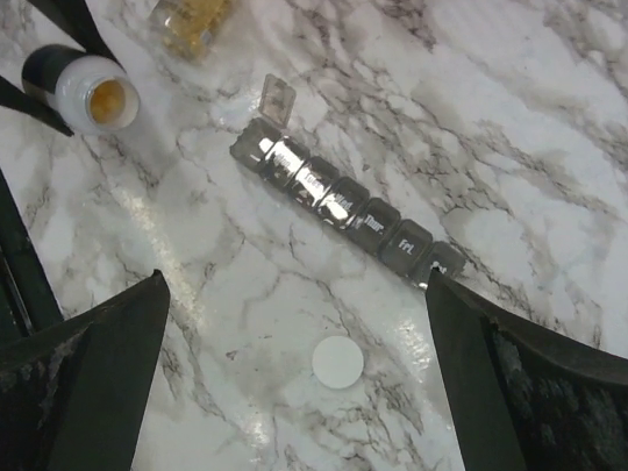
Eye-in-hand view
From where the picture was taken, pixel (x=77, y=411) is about 0.09 m away.
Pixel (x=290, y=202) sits 0.37 m from the camera.
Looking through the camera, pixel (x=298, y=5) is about 0.40 m away.
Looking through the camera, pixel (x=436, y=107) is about 0.38 m away.
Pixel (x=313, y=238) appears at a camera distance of 0.37 m.
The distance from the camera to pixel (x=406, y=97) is 0.38 m.
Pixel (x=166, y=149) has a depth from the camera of 0.39 m.
